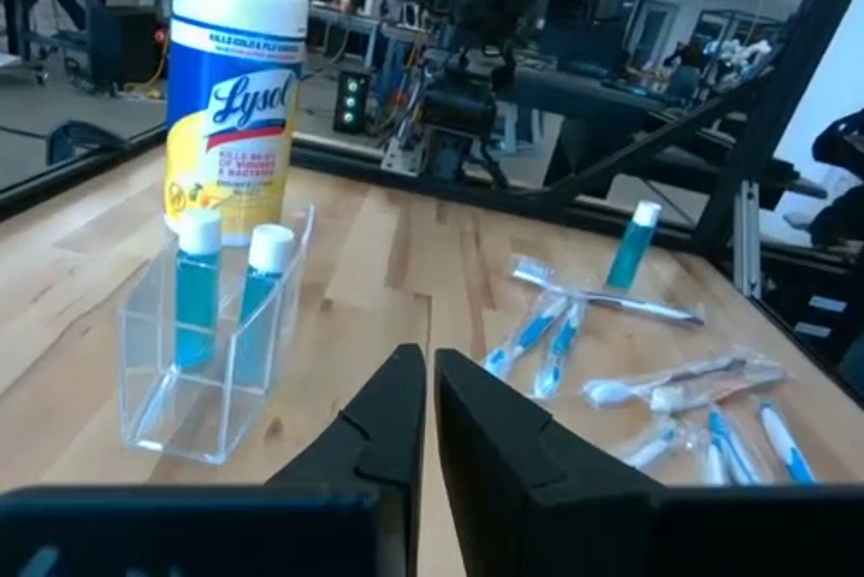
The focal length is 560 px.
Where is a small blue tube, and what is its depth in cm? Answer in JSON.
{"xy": [198, 221], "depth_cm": 31.5}
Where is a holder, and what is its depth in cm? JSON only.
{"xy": [191, 407], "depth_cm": 31.3}
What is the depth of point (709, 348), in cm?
50.7
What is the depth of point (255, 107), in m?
0.447
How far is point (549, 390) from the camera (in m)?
0.395
